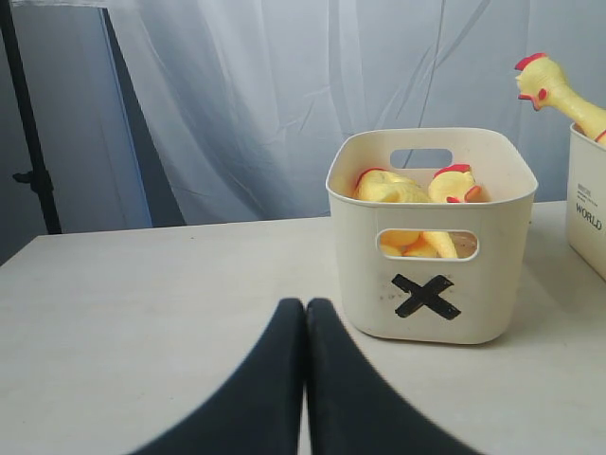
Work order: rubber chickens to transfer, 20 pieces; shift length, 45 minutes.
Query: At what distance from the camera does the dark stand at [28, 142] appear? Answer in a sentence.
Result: Along the camera's viewing axis, the dark stand at [28, 142] is 31.6 inches out.
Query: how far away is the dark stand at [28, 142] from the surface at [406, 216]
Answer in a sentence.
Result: The distance of the surface at [406, 216] from the dark stand at [28, 142] is about 27.7 inches.
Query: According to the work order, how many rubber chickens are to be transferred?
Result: 20 pieces
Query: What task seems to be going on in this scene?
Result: Moving rubber chickens between bins
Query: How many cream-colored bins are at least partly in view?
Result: Two bins
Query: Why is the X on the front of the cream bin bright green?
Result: The X on the bin is black, not green.
